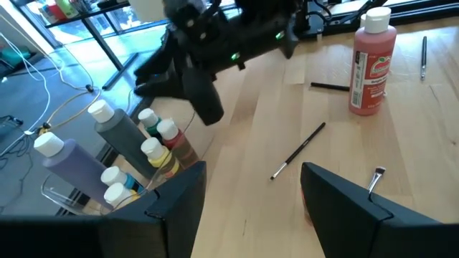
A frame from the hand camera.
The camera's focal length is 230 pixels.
Poking the red paint bottle at (176, 142) so it drifts away from the white cap at (48, 144): left or right side, as the camera sees it? left
Reading the picture like a line of English text, which of the white cap at (48, 144) or the red paint bottle at (176, 142) would you reach first? the white cap
